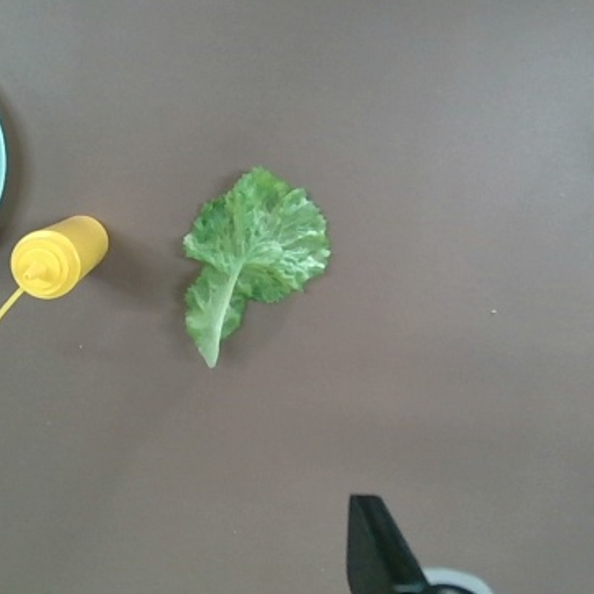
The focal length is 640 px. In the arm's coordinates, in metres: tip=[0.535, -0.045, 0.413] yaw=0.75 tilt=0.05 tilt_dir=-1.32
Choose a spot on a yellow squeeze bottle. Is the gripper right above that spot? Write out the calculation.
Yellow squeeze bottle: at (54, 256)
Where the gripper would land: (203, 276)
Offset right in the picture ≈ -0.096 m
Offset up in the picture ≈ 0.035 m
Picture right, in the arm's axes = (cos(yaw), sin(yaw)) = (cos(0.75), sin(0.75)) = (0.732, 0.682)
Picture up, in the arm's axes = (-sin(yaw), cos(yaw)) = (-0.682, 0.732)
Move = offset right × picture right + offset up × picture up = -0.096 × (0.732, 0.682) + 0.035 × (-0.682, 0.732) = (-0.094, -0.040) m
Goal = tip + move = (0.535, -0.045) + (-0.094, -0.040) = (0.441, -0.085) m
Distance to move = √((-0.094)² + (-0.040)²) = 0.102 m
Lined up (within 0.02 m)? 0.102 ≥ 0.02, so no
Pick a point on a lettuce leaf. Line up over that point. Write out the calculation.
Lettuce leaf: at (259, 243)
Where the gripper would land: (203, 276)
Offset right in the picture ≈ 0.049 m
Offset up in the picture ≈ 0.029 m
Picture right, in the arm's axes = (cos(yaw), sin(yaw)) = (cos(0.75), sin(0.75)) = (0.732, 0.682)
Picture up, in the arm's axes = (-sin(yaw), cos(yaw)) = (-0.682, 0.732)
Move = offset right × picture right + offset up × picture up = 0.049 × (0.732, 0.682) + 0.029 × (-0.682, 0.732) = (0.016, 0.055) m
Goal = tip + move = (0.535, -0.045) + (0.016, 0.055) = (0.551, 0.010) m
Distance to move = √(0.016² + 0.055²) = 0.057 m
Lined up already (within 0.02 m)? 0.057 ≥ 0.02, so no
